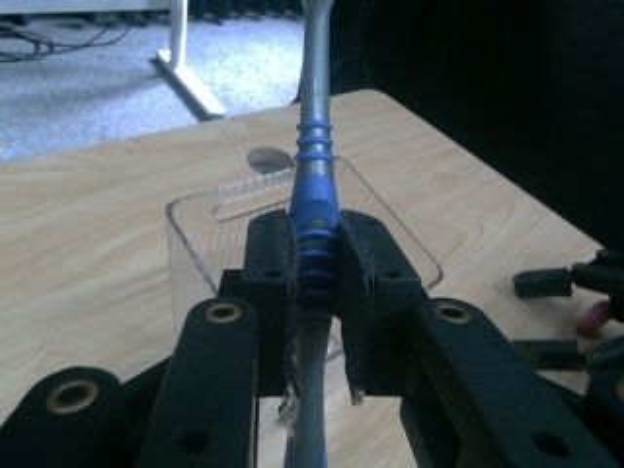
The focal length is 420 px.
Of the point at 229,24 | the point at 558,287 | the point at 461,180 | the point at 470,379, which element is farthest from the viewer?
the point at 229,24

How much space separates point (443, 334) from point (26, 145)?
1.397 metres

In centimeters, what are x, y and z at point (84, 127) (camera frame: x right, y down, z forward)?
(-71.8, -33.7, 126.7)

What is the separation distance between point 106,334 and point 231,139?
244mm

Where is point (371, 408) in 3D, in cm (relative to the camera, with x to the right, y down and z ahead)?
(3.6, 10.9, 26.7)

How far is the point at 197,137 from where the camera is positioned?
16.38 inches

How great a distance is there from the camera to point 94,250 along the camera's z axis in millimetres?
290

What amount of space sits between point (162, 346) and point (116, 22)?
6.671ft

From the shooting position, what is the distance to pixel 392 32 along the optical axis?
4.382 ft

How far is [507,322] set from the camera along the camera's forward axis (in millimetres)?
354

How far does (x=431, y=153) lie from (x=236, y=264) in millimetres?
347

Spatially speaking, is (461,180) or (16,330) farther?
(461,180)

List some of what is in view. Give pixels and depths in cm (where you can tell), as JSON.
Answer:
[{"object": "ribbed blue rubbery toothbrush handle", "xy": [314, 209], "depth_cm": 10.5}, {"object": "glossy clear plastic box", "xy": [201, 229]}]

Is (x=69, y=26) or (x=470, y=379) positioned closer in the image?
(x=470, y=379)

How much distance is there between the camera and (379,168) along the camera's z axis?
464 millimetres

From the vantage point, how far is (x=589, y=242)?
471 mm

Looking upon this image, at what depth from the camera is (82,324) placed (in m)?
0.250

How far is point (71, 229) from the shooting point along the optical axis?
296 mm
